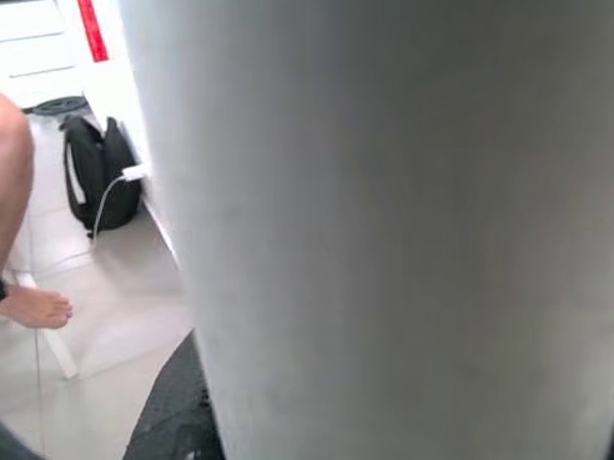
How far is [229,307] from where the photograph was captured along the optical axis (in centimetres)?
5.9

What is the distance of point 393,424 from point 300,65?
0.135 ft

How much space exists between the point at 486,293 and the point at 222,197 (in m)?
0.03

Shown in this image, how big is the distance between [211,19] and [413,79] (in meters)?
0.02

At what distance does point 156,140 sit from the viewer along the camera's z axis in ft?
0.18

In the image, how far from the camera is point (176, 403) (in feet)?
0.22

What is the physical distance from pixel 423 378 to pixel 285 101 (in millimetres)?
33

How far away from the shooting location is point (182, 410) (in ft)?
0.22

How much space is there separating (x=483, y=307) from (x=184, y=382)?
0.04 meters

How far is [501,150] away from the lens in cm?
4.3

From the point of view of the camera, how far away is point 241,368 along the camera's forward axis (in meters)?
0.06

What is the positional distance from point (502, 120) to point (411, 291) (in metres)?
0.02

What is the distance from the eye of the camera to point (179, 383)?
70 mm

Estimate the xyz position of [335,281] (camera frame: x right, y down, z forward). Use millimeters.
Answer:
(3, 5, 51)

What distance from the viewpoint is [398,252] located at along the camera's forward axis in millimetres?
48

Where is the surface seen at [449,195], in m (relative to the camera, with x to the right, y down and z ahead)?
(0.013, -0.003, 0.045)

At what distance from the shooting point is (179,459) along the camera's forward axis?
63 millimetres

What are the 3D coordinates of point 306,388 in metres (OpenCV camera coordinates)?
(0.000, 0.018, 0.058)
